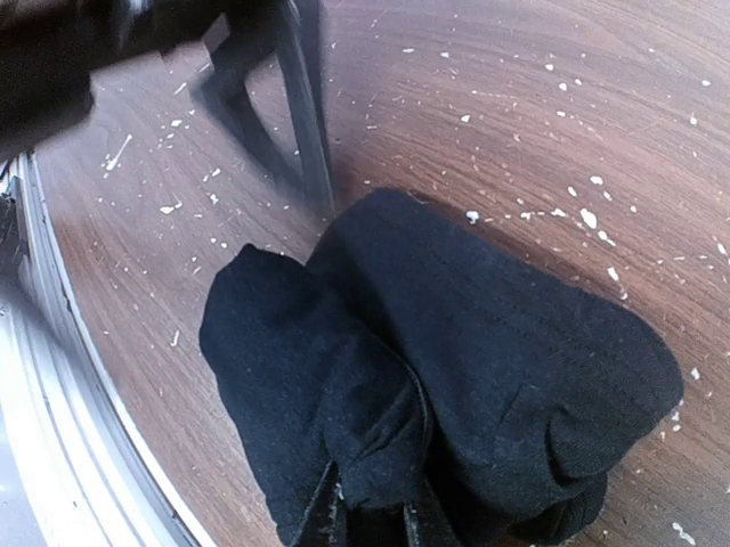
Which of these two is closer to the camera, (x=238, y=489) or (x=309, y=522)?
(x=309, y=522)

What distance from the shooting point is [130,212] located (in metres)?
0.20

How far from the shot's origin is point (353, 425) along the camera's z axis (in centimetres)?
8.2

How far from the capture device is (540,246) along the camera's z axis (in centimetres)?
11.6

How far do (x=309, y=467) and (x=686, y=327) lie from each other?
11.6 cm

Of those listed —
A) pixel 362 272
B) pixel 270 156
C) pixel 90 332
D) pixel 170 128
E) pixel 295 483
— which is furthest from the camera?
pixel 170 128

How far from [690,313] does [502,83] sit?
4.36 inches

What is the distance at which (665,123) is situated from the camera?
0.11 metres

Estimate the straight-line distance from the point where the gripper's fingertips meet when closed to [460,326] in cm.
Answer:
4.6

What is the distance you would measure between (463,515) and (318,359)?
0.175 feet

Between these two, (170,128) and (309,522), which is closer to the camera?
(309,522)

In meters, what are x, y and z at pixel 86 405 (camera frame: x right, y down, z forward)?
(-0.169, 0.080, 0.178)

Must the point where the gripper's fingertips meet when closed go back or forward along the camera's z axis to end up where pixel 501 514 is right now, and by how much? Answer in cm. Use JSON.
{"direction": "back", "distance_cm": 1.7}

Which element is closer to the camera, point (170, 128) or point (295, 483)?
point (295, 483)

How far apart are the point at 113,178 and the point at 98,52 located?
0.600 feet

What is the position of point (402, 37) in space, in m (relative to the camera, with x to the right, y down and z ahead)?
(0.016, -0.114, 0.166)

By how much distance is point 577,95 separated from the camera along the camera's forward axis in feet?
0.41

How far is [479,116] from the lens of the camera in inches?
5.42

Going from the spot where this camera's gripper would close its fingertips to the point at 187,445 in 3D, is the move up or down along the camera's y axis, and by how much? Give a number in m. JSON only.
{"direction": "down", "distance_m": 0.020}

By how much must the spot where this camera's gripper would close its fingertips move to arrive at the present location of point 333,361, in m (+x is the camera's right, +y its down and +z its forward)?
(-0.011, -0.032, 0.001)

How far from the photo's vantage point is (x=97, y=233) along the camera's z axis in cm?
21.7

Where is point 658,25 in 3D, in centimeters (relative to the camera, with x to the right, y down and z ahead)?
(13.3, -11.3, 11.9)

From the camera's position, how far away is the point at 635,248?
0.340 feet

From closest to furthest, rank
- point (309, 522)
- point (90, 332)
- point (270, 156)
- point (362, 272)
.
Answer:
point (309, 522) → point (362, 272) → point (270, 156) → point (90, 332)

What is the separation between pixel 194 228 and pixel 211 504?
0.417ft

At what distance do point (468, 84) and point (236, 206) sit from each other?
0.12 metres

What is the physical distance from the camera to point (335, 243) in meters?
0.13
